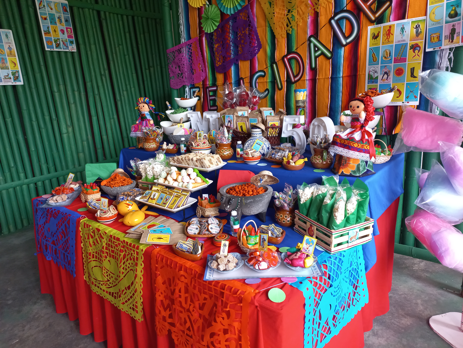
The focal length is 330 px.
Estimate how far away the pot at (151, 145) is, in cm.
234.0
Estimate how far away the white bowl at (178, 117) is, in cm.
284.1
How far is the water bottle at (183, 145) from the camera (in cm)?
231.6
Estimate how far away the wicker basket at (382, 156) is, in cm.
175.4
